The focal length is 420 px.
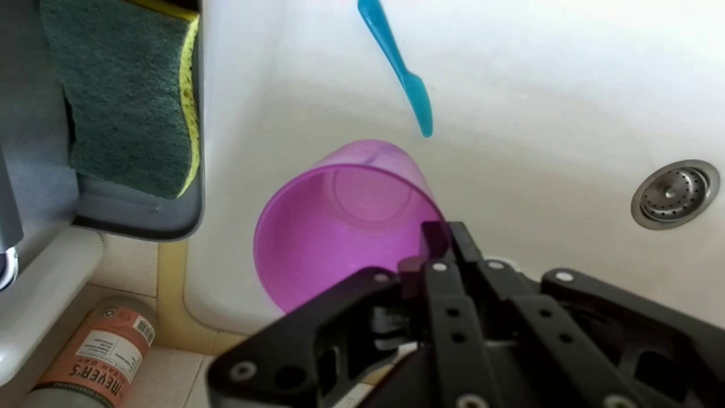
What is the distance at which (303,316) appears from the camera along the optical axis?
0.10 m

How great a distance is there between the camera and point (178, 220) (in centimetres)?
29.9

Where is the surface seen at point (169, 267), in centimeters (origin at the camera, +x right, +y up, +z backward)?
(-18.9, -5.9, -39.9)

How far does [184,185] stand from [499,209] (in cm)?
42.4

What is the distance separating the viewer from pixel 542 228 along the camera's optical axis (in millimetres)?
583

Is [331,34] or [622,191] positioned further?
[622,191]

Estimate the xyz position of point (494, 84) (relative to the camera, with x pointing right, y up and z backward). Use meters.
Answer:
(0.146, 0.138, -0.471)

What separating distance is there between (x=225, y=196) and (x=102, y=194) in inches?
5.98

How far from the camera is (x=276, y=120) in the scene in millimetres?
485

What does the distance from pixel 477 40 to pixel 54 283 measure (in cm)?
44.6

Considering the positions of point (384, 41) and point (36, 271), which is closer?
point (36, 271)

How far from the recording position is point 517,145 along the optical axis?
20.23 inches

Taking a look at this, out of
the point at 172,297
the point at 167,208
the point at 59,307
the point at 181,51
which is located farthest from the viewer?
the point at 172,297

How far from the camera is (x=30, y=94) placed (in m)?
0.21

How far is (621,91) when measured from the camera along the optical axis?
1.559 ft

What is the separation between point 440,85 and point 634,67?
0.697 feet

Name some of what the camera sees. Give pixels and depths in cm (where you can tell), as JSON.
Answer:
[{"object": "scrub sponge", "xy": [124, 102], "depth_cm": 23.4}, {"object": "magenta tumbler", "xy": [339, 232]}]

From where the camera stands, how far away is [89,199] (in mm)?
294
